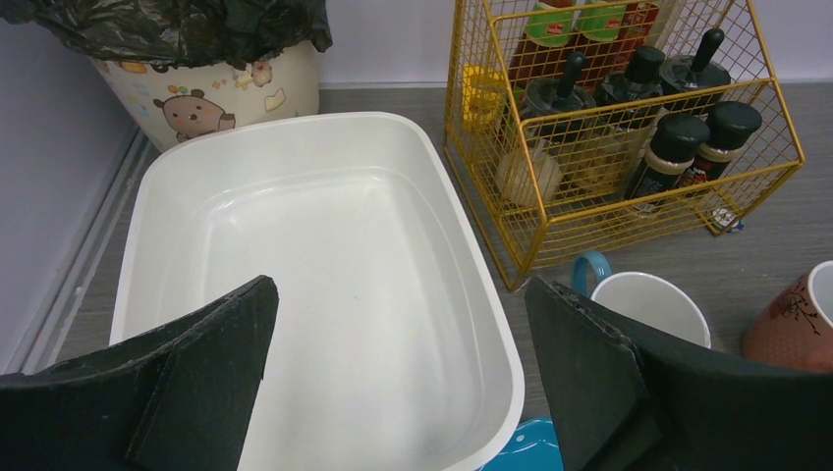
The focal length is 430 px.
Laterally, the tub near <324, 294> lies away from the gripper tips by 8 cm to the left.
